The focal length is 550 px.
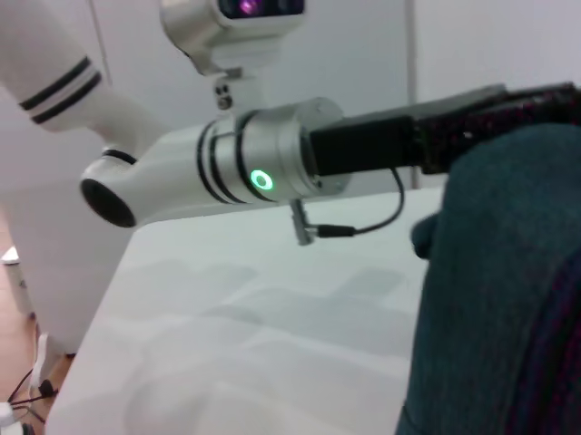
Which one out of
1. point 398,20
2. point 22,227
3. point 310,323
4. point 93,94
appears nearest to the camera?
point 93,94

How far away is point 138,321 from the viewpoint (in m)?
0.473

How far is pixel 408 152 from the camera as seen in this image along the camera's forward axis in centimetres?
27.4

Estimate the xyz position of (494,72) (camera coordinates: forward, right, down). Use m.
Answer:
(0.912, 0.326, -0.243)

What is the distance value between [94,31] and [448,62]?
2.708 feet

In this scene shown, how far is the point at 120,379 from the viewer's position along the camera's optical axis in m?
0.397

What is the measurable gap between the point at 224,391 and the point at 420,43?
104.5 cm

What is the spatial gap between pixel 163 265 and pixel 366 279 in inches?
8.39

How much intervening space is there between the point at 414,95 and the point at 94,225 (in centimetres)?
93.8

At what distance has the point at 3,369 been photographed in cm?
184.9

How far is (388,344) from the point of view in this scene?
41.8cm

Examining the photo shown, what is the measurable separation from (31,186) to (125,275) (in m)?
1.107

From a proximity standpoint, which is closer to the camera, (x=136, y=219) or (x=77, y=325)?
(x=136, y=219)

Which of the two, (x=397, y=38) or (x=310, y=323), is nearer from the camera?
(x=310, y=323)

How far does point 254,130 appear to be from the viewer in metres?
0.331

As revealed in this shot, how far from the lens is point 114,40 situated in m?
1.327

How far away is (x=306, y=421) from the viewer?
1.131ft

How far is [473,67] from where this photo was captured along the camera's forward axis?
99.2 centimetres

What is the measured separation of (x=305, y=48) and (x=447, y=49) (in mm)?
334

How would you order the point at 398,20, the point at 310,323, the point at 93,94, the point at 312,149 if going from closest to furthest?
1. the point at 312,149
2. the point at 93,94
3. the point at 310,323
4. the point at 398,20

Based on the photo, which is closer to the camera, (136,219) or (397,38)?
(136,219)

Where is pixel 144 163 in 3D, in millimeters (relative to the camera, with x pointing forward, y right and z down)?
(374, -103, -38)

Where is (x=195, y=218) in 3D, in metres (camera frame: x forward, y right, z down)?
(0.706, -0.130, -0.002)
